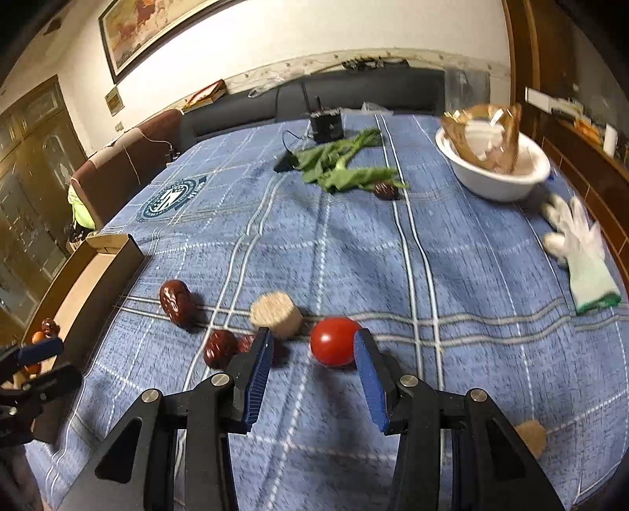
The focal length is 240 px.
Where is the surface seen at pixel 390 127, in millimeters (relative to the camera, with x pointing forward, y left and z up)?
(395, -157, 283)

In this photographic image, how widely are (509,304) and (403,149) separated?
0.28 m

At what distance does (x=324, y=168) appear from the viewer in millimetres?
301

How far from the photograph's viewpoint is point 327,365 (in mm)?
130

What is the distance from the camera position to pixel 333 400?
125 millimetres

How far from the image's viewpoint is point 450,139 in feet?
0.70

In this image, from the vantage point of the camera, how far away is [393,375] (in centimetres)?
7.9

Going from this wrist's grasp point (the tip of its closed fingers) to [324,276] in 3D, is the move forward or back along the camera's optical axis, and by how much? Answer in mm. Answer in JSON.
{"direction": "forward", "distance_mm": 54}

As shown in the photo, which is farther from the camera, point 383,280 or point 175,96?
point 175,96

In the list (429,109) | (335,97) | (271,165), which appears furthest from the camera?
(335,97)

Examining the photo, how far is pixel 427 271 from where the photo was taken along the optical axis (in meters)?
0.17

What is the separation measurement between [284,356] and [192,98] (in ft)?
6.29

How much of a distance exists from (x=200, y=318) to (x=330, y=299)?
0.11 metres

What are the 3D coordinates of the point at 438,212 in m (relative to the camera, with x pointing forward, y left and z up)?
(0.210, -0.127, 0.058)

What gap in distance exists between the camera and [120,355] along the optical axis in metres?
0.17

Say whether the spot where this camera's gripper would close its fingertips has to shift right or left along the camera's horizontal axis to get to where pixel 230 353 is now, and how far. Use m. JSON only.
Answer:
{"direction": "left", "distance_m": 0.052}

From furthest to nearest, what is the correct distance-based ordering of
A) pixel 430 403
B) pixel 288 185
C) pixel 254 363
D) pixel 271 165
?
1. pixel 271 165
2. pixel 288 185
3. pixel 254 363
4. pixel 430 403

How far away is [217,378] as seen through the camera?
0.244 feet

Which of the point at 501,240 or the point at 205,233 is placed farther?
the point at 205,233

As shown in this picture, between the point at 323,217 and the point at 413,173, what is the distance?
0.458 feet

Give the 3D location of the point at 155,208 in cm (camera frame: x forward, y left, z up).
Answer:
(36.8, 28.6, 11.6)

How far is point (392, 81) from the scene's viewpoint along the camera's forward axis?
0.84 meters

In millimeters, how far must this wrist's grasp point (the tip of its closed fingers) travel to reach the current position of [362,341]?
33

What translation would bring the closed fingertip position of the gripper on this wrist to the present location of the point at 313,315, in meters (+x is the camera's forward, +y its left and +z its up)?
(0.036, -0.001, 0.006)

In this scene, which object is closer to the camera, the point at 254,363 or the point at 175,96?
the point at 254,363

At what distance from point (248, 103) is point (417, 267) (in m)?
1.39

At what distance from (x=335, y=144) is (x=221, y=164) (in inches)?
9.41
